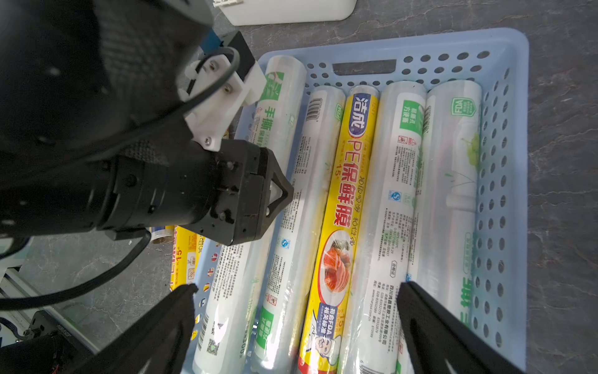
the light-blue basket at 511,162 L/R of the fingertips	right
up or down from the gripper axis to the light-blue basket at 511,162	up
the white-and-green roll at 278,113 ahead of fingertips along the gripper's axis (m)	0.176
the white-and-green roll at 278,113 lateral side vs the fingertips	left
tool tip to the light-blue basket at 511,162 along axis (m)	0.082
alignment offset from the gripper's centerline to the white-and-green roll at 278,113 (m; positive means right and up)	[-0.020, 0.047]
